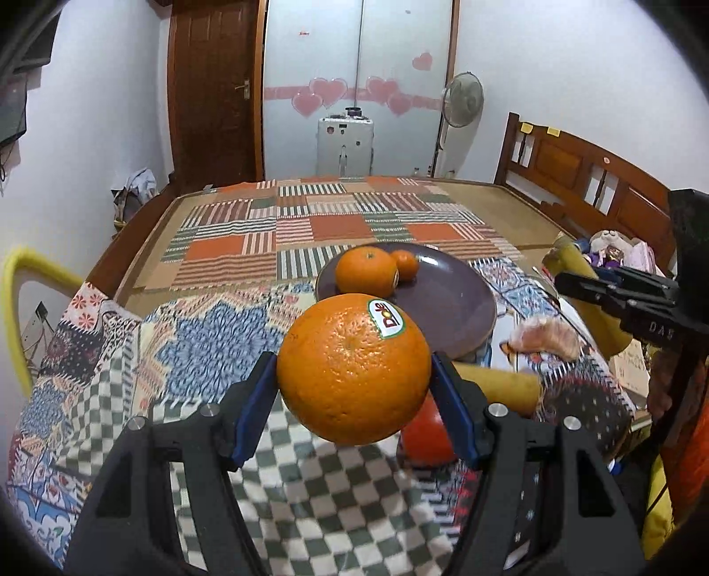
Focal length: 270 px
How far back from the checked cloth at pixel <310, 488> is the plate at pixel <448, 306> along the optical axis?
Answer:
145 millimeters
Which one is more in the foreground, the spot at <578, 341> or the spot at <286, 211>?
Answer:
the spot at <578, 341>
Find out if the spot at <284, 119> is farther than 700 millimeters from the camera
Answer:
yes
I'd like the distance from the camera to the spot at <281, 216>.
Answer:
898 millimeters
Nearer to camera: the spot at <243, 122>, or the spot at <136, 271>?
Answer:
the spot at <136, 271>
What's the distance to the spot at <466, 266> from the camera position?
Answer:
330 millimeters
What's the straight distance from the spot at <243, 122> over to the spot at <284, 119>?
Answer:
674 millimeters
